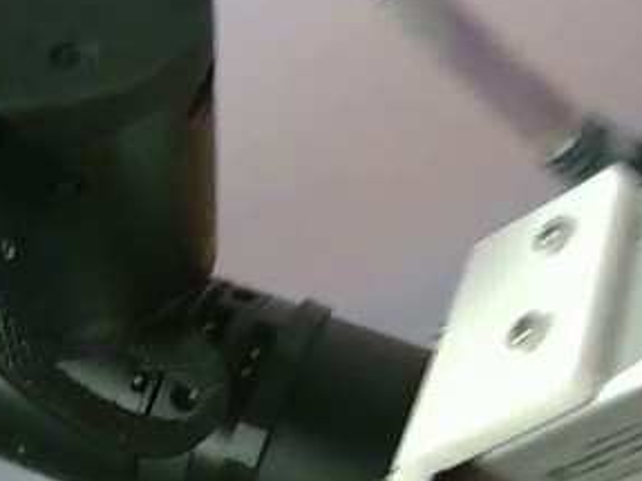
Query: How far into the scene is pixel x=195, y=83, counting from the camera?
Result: About 139 mm
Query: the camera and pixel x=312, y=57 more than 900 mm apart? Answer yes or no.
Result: No
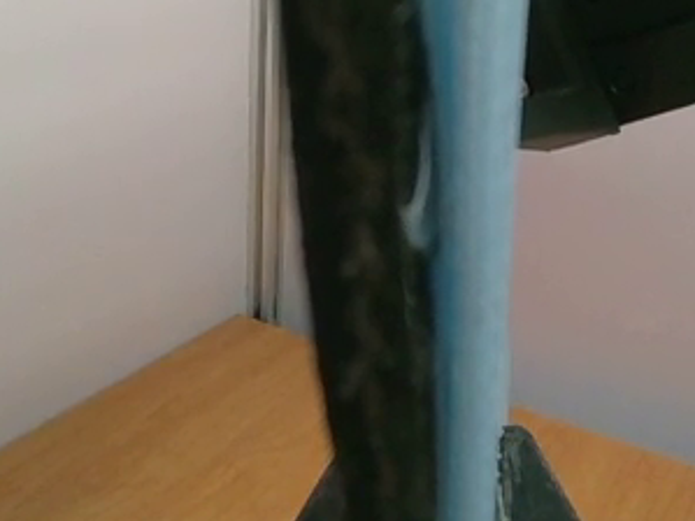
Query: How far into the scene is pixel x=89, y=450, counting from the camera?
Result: About 789 mm
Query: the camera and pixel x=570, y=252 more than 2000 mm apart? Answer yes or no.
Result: No
